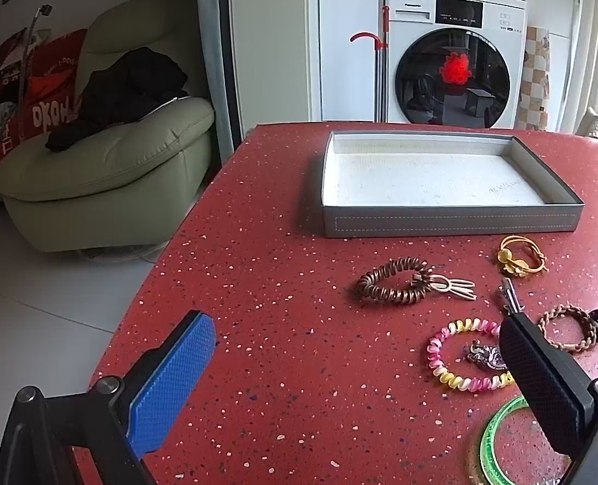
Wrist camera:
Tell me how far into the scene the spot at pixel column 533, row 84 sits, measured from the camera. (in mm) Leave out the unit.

1103

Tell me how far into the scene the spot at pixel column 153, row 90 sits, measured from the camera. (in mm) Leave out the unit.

1114

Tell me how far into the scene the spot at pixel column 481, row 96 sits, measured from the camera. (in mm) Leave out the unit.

1161

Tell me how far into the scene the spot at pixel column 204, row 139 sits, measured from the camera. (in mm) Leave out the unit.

1138

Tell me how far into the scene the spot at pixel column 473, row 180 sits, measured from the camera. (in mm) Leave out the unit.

390

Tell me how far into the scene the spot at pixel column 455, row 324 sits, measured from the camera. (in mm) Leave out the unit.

224

